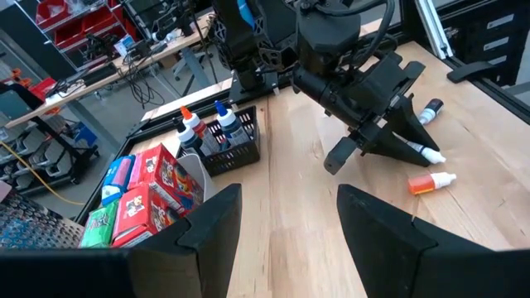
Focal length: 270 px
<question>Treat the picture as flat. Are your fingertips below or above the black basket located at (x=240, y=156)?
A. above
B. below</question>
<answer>B</answer>
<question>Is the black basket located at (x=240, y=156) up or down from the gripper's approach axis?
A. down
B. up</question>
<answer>A</answer>
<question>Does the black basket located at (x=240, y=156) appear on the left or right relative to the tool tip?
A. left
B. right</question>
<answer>A</answer>
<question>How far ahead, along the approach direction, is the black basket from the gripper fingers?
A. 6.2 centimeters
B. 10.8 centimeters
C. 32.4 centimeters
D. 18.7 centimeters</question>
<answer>C</answer>
